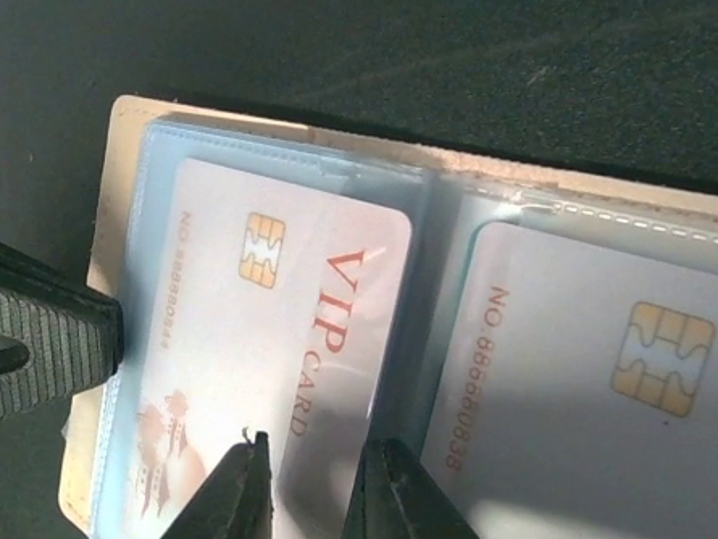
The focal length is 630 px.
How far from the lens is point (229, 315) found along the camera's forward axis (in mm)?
107

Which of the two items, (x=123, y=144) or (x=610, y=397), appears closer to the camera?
(x=610, y=397)

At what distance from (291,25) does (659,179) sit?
0.232ft

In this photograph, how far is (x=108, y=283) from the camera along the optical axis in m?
0.138

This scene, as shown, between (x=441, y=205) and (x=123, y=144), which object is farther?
(x=123, y=144)

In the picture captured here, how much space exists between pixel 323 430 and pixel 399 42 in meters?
0.063

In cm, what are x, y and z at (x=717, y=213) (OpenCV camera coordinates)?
(4.1, -0.6, 7.6)

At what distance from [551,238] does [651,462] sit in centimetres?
2.9

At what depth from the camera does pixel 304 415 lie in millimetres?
97

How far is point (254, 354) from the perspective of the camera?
0.103m

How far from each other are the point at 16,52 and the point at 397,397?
0.165 meters

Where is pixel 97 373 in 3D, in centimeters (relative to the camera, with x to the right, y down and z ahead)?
(-5.2, 2.1, 12.1)

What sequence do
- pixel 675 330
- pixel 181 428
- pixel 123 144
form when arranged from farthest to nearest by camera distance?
pixel 123 144, pixel 181 428, pixel 675 330

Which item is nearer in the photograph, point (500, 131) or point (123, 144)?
point (500, 131)

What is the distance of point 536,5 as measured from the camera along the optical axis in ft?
0.297

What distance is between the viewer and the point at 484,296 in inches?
3.39

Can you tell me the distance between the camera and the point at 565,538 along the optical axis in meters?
0.080

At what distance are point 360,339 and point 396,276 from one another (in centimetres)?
1.1

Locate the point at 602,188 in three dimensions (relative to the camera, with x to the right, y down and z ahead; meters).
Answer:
(0.031, -0.011, 0.084)

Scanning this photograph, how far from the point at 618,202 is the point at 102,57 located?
13.0 centimetres

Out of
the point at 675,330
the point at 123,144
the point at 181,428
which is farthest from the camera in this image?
the point at 123,144

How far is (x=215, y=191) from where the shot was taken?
0.362 ft

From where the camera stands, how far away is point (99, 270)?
14.1 centimetres
